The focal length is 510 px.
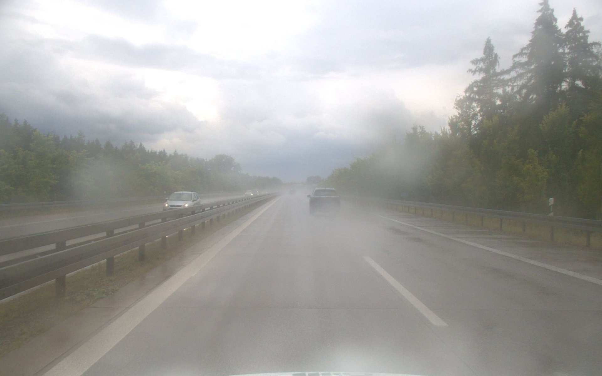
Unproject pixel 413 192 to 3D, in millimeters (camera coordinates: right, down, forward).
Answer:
(8832, 560, 41556)

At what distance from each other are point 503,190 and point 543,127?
19.4ft

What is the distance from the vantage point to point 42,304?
6886 mm

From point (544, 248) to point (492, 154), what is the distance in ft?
46.4

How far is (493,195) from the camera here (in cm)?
3001

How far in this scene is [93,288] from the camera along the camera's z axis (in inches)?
303

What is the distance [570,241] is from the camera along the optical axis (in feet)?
53.2

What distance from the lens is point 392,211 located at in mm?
41744

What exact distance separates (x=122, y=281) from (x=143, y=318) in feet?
9.71

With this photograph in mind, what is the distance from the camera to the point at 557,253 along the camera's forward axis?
646 inches

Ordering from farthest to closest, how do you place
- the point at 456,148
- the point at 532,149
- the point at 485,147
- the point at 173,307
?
the point at 456,148 → the point at 485,147 → the point at 532,149 → the point at 173,307

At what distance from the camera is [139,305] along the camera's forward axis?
6.57 m

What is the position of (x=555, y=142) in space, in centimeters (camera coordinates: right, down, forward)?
(1113, -181, 2256)

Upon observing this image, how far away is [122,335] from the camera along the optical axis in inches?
213

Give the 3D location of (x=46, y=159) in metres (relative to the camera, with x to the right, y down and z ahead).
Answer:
(-20.15, -1.93, 39.31)

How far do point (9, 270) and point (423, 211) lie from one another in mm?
38176

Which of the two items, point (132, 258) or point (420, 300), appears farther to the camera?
point (132, 258)

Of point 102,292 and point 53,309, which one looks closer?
point 53,309

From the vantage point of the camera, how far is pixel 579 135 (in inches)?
800

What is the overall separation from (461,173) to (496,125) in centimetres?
535

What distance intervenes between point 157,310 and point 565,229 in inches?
566

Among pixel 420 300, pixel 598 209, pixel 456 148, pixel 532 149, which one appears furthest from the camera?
pixel 456 148
